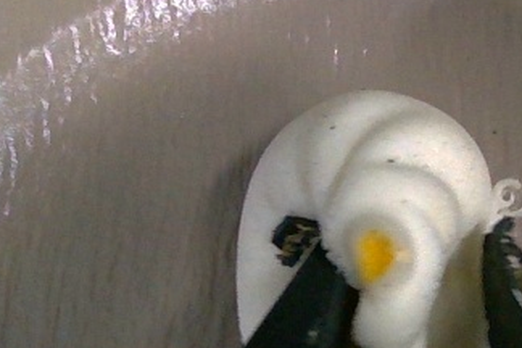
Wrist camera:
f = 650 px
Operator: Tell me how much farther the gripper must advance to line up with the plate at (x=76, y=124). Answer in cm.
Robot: 4.8 cm
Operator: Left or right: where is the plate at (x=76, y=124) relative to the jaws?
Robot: left
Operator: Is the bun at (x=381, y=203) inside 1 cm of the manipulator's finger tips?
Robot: no
